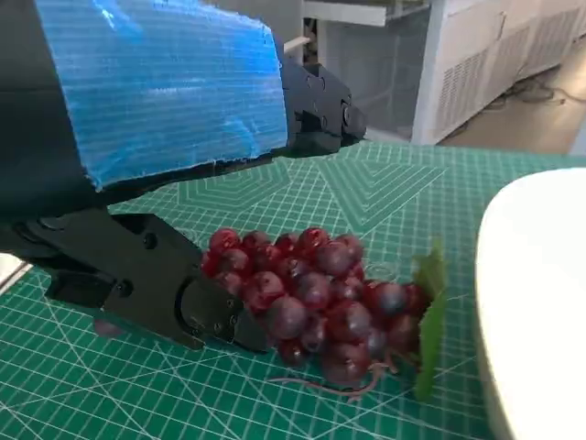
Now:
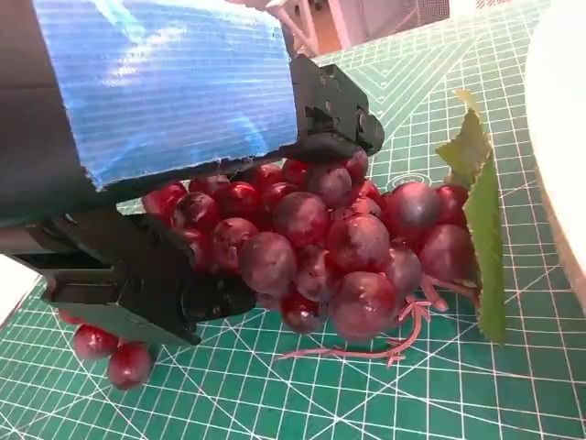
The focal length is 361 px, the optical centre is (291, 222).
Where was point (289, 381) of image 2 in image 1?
[275, 406]
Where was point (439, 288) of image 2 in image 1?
[395, 357]
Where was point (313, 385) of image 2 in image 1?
[294, 411]
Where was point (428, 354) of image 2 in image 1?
[380, 403]
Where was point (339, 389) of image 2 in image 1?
[313, 417]
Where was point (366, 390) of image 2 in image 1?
[334, 421]
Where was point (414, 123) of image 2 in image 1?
[391, 224]
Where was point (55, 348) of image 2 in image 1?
[50, 338]
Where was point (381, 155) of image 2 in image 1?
[363, 241]
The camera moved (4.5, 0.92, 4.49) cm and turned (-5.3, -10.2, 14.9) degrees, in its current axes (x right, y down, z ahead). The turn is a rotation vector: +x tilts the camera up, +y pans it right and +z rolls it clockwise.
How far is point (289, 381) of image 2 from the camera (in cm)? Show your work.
Match in image 1: (275, 406)
Lens distortion: small
With the camera's turn undone = (275, 406) rotated by (5.3, 10.2, -14.9) degrees = (381, 359)
Disparity in x = 381 - 289 = 92 px
Pixels from centre = 381 - 291 = 90 px
Depth = (focal length * move right - pixels from centre * move ahead) / disparity = (361 * 4.5 - 90 * 4.49) / 92 = (1624.5 - 404.1) / 92 = 1220.4 / 92 = 13.3 cm
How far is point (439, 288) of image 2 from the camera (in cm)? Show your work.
Match in image 1: (395, 357)
Lens distortion: small
With the camera's turn undone = (395, 357) rotated by (5.3, 10.2, -14.9) degrees = (494, 288)
Disparity in x = 494 - 439 = 55 px
Pixels from centre = 494 - 291 = 203 px
Depth = (focal length * move right - pixels from centre * move ahead) / disparity = (361 * 4.5 - 203 * 4.49) / 55 = (1624.5 - 911.47) / 55 = 713.03 / 55 = 13.0 cm
